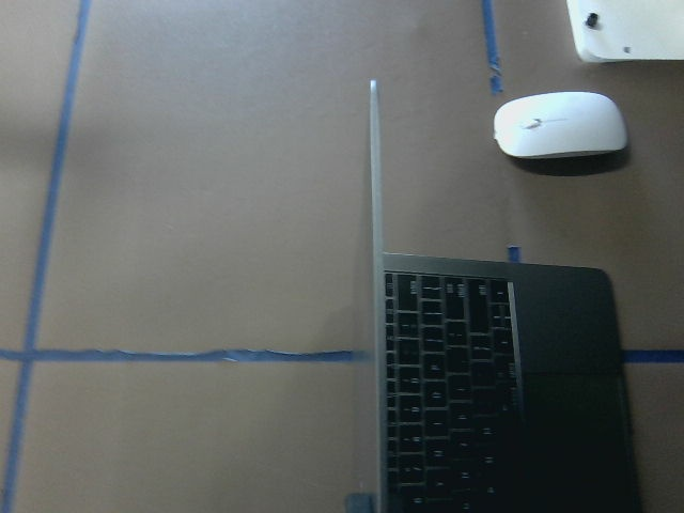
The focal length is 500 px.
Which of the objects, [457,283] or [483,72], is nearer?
[457,283]

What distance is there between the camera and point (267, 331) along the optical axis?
39.9cm

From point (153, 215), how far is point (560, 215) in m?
0.35

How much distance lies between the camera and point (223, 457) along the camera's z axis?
14.72 inches

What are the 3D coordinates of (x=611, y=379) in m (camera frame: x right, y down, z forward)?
(0.204, 0.091, 0.375)

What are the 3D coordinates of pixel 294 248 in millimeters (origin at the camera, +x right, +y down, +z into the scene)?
(-40, -9, 418)

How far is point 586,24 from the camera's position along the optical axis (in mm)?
461

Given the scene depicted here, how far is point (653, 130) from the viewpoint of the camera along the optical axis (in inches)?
17.47

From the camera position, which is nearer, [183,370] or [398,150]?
[183,370]

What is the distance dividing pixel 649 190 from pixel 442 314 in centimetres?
21.7

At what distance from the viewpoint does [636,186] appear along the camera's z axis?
0.43 m

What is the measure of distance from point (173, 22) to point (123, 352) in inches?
12.42

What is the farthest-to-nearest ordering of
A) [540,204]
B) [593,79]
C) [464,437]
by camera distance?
[593,79] → [540,204] → [464,437]

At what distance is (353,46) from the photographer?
473 millimetres

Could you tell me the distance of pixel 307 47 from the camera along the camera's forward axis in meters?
0.47

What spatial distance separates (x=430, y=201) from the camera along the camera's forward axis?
428mm

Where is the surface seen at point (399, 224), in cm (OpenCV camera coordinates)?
(4.8, -2.9, 42.3)

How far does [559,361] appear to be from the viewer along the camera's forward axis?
378 millimetres

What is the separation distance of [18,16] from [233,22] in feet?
0.70

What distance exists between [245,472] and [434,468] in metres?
0.14

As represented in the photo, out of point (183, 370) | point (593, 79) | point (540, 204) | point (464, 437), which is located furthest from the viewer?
point (593, 79)

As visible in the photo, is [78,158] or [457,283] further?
[78,158]

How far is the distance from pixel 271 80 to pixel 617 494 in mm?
438
